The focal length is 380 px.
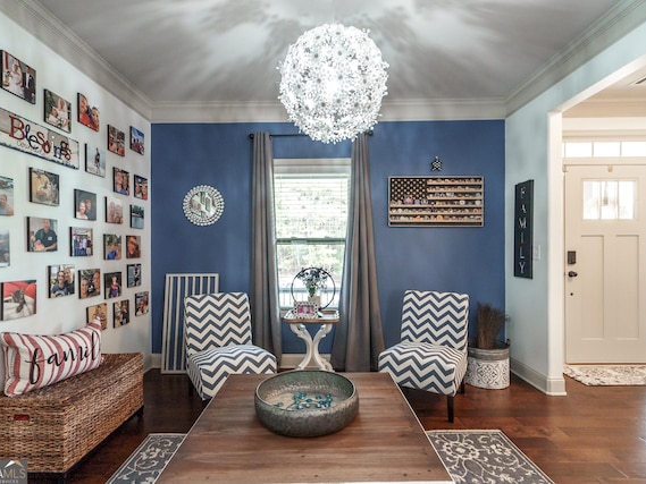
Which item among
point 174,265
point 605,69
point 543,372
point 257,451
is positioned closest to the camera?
point 257,451

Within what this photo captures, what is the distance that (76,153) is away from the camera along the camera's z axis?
9.09 feet

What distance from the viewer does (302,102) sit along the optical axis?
2036 mm

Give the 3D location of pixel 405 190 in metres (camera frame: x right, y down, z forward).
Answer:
(0.87, -0.54, 3.96)

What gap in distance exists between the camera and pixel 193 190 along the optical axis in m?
3.98

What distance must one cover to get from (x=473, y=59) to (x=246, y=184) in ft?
7.85

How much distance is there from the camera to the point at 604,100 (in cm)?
386

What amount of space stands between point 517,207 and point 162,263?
3665 millimetres

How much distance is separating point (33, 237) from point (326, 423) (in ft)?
6.96

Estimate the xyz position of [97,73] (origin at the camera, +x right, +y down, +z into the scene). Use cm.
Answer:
(-183, -137, 302)

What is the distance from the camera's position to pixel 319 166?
3.97 meters

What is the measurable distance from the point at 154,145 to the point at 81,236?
5.08ft

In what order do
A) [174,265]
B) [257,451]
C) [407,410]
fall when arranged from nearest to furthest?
1. [257,451]
2. [407,410]
3. [174,265]

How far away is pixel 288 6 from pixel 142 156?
225 cm

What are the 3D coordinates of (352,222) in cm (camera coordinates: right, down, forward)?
(30, -20, 386)

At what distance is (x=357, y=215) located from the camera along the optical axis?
384 centimetres

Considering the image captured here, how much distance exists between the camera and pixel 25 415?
6.37ft

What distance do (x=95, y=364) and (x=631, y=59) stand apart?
12.9ft

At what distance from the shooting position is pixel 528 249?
139 inches

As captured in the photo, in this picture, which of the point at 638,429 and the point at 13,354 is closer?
the point at 13,354

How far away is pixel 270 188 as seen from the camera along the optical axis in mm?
3864

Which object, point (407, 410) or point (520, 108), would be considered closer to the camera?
point (407, 410)
